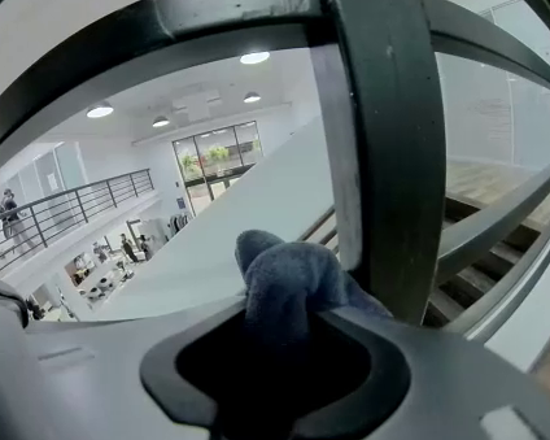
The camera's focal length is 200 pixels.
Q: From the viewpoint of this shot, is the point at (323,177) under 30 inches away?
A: no
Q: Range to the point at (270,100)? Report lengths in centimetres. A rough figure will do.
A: roughly 607 centimetres
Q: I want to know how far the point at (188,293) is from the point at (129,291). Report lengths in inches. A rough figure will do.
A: roughly 27 inches
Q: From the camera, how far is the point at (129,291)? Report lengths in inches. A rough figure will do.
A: roughly 69 inches
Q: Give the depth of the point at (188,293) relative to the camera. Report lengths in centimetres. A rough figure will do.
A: roughly 180 centimetres
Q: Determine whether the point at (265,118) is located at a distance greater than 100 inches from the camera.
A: yes
